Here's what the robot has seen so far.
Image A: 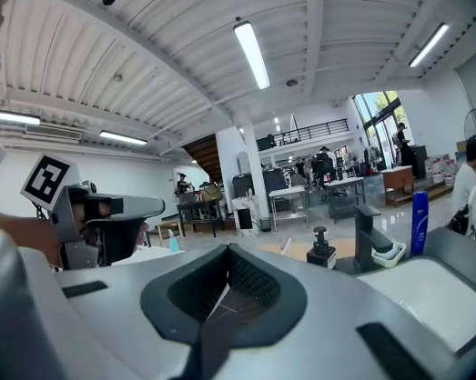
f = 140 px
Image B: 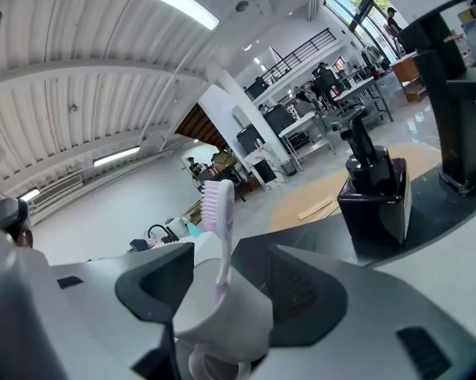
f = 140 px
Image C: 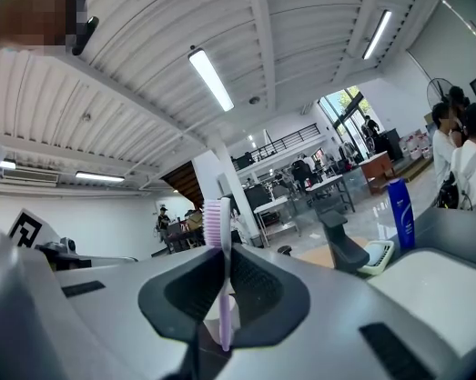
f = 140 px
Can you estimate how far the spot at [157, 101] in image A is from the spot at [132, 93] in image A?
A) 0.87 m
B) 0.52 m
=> B
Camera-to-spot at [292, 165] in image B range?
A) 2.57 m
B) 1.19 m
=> A
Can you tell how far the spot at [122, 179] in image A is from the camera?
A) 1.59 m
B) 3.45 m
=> B
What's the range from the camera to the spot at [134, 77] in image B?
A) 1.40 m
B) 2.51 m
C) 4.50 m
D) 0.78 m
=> A
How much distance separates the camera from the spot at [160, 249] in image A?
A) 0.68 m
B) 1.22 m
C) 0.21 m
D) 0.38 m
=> B
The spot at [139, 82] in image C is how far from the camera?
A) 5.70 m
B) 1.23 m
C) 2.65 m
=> B
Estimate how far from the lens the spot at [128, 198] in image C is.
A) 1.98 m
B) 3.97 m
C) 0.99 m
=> B
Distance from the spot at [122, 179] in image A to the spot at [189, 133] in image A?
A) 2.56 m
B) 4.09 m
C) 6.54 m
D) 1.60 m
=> A
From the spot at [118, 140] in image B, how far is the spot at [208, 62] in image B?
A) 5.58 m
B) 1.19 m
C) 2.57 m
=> C
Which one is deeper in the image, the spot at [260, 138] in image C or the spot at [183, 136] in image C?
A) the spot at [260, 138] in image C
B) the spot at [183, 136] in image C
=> A
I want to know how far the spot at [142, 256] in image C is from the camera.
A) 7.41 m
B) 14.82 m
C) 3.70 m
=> C
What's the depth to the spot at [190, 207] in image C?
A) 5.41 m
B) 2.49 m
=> A
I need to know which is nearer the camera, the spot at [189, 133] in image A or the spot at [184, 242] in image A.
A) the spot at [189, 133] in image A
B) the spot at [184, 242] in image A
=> B
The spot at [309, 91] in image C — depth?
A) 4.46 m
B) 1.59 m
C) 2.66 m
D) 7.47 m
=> C
